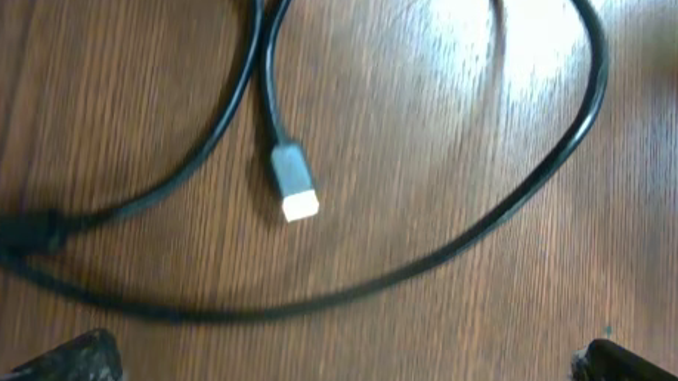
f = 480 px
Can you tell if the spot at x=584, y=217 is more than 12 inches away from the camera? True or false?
false
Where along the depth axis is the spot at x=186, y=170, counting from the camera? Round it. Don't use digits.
seven inches
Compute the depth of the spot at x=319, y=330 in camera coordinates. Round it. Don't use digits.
seven inches
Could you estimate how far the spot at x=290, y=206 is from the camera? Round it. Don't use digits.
seven inches
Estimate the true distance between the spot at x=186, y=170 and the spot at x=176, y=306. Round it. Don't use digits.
two inches
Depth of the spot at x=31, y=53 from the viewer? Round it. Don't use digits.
seven inches
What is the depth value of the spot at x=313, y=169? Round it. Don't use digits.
seven inches
